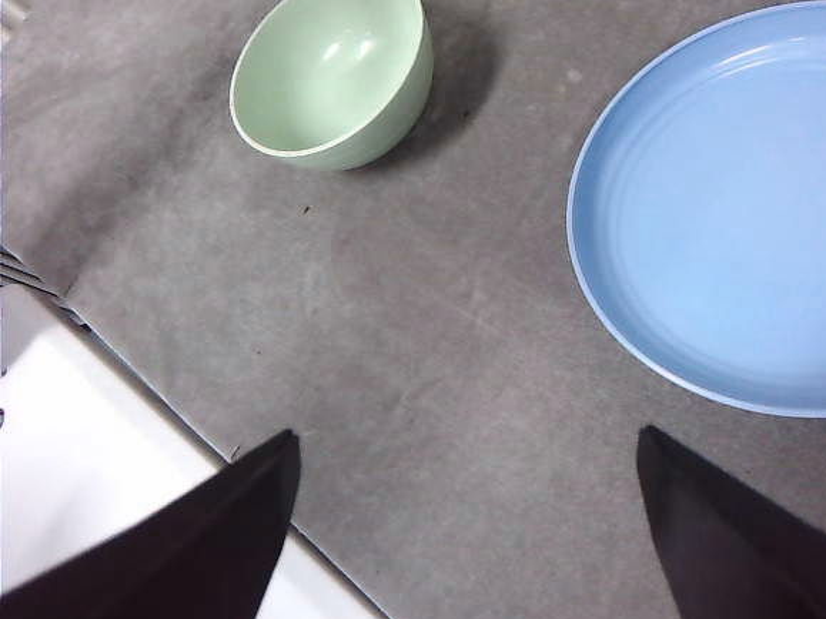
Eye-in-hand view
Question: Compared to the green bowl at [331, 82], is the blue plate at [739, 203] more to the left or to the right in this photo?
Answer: right

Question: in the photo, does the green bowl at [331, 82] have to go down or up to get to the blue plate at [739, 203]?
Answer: down

